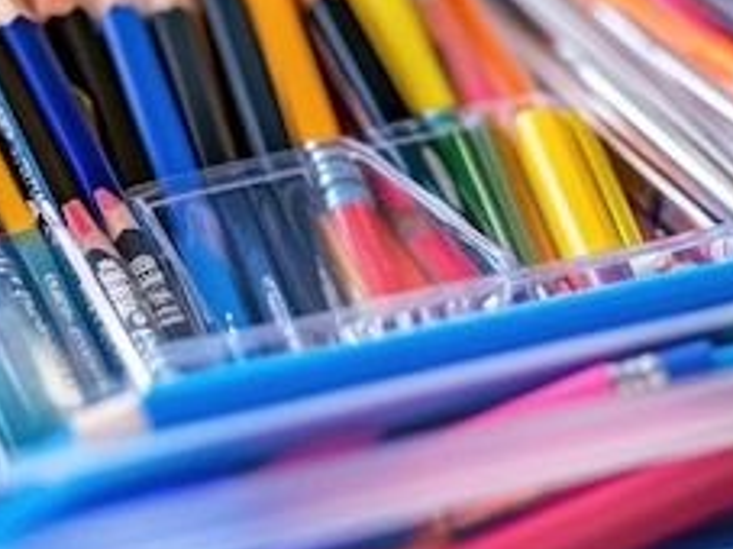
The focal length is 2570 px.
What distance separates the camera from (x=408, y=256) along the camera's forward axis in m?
0.59

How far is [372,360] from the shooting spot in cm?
53

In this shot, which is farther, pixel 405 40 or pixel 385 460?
pixel 405 40

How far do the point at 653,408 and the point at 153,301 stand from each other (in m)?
0.12

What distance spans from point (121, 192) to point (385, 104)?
0.26ft

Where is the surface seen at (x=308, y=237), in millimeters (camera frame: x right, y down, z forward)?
(-14, -9, 597)

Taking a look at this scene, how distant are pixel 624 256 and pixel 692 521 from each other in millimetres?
71

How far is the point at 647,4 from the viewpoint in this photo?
716 mm

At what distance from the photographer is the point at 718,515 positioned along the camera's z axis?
54 cm

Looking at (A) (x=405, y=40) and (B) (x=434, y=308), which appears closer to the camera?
(B) (x=434, y=308)

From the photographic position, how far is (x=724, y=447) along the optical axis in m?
0.54

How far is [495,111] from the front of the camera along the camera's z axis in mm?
654

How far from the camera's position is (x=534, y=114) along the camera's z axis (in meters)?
0.64

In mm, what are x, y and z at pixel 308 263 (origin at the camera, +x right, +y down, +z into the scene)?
(-13, -3, 589)

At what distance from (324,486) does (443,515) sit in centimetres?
3

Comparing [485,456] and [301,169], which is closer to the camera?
[485,456]

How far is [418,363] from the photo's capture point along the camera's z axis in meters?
0.53

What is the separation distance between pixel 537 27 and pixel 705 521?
210mm

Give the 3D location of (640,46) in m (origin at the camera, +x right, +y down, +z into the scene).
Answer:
(0.07, -0.06, 0.69)

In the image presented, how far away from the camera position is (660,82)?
68 cm

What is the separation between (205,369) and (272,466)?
42mm
